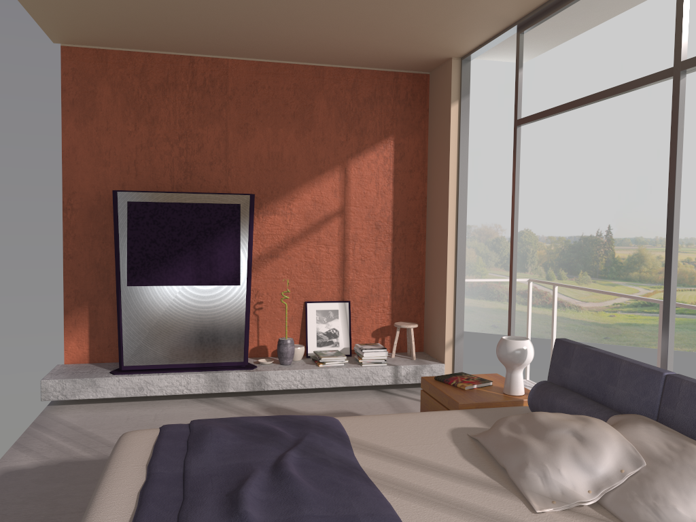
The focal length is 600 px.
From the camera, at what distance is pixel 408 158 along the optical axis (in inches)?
243

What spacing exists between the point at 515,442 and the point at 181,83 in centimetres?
454

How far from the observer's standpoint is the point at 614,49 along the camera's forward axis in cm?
2031

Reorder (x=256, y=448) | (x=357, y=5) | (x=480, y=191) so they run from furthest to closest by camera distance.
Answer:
(x=480, y=191) → (x=357, y=5) → (x=256, y=448)

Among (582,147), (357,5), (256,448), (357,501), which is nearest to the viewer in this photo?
(357,501)

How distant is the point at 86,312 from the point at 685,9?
512 cm

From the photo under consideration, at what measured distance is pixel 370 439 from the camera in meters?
2.83

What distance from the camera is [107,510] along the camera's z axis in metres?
2.09

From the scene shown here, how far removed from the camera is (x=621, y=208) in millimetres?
20424

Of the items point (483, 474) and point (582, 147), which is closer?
point (483, 474)

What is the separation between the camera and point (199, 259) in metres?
5.34

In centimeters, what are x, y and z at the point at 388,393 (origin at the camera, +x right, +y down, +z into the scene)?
(38, 125, 569)

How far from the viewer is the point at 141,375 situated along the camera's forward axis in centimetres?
516

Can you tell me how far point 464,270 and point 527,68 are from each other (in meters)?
18.1

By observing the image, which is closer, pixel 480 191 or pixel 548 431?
pixel 548 431

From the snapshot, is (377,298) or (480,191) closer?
(377,298)

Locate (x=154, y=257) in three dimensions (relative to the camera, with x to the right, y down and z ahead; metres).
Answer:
(-1.68, -0.03, 5.25)

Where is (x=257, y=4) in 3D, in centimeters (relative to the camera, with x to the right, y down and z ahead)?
(-65, -185, 435)

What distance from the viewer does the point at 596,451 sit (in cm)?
226

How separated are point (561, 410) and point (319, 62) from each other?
4.15m

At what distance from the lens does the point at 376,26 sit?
479 centimetres

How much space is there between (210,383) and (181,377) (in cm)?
25

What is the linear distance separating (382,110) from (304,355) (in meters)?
2.59
